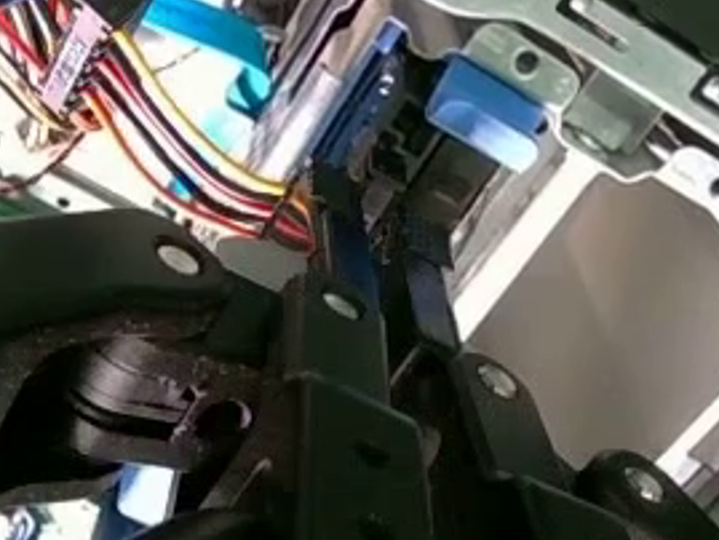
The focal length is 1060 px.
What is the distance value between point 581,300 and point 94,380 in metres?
0.196

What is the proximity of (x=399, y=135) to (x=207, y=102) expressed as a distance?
0.154 meters

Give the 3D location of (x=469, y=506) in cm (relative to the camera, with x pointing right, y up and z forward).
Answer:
(1.1, -2.4, 10.8)

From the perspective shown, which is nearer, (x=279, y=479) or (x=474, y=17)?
(x=279, y=479)

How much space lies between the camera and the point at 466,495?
10.9 cm

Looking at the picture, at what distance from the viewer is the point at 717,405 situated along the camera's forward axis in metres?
0.173

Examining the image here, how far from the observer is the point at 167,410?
10.9 cm

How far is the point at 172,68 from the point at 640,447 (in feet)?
0.556

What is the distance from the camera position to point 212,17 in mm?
202

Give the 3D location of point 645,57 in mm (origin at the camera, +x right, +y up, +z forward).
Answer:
(38, 28, 144)

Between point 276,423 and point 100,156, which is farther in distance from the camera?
point 100,156

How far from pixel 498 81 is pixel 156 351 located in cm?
7.6

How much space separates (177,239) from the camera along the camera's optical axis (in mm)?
112

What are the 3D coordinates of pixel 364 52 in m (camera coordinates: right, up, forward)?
(0.001, 0.034, 0.167)

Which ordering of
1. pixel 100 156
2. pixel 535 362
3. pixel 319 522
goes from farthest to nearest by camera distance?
pixel 100 156
pixel 535 362
pixel 319 522

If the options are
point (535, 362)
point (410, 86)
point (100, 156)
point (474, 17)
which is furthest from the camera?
point (100, 156)

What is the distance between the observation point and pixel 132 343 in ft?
0.338

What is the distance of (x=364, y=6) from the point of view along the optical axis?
0.184 m

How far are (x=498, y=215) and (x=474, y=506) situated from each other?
7.6cm

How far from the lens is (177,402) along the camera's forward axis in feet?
0.356

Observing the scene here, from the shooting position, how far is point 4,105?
12.14 inches

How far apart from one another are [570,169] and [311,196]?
0.041 metres

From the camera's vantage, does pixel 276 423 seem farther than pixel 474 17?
No
